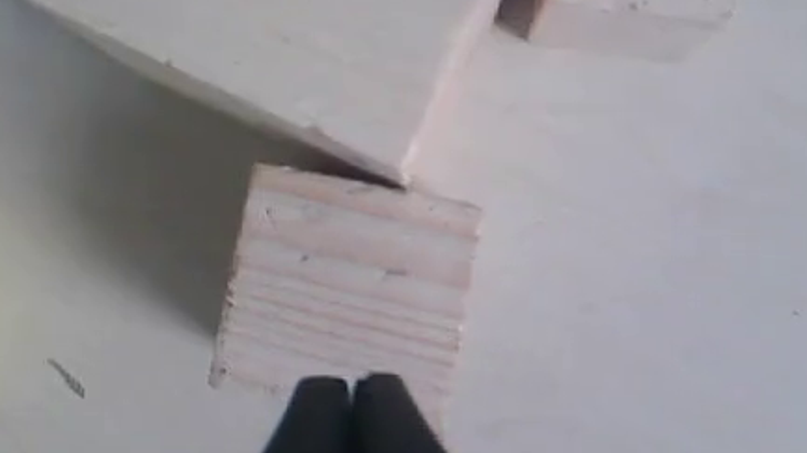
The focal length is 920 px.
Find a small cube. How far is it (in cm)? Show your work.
Location: (353, 271)
Edge pixels: (233, 273), (462, 316)
Apparent span = √((462 - 233)² + (316 - 273)²) = 233 px
True span ≈ 4.9 cm
Distance = focal length · true span / apparent span = 920 · 4.9 / 233 = 19.3 cm
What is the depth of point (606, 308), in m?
0.237
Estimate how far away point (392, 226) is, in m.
0.193
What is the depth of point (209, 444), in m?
0.245
